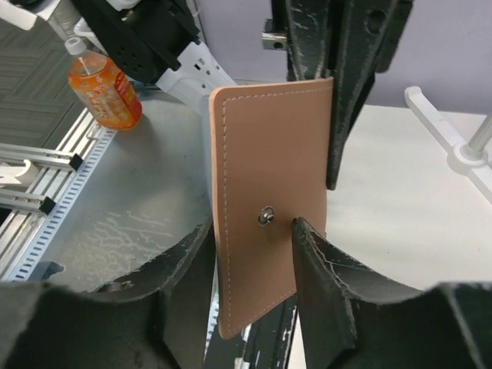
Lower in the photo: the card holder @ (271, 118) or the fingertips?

the fingertips

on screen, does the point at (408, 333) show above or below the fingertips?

below

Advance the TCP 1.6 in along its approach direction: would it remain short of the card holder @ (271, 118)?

no

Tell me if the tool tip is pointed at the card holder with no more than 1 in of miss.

no

